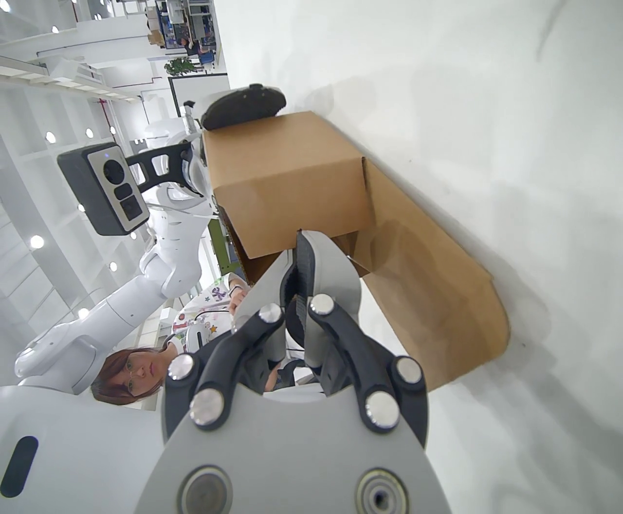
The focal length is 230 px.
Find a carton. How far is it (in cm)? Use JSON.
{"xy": [282, 175], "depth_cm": 11.3}
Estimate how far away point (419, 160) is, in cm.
9.0
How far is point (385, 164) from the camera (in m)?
0.111
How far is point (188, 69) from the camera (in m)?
4.549
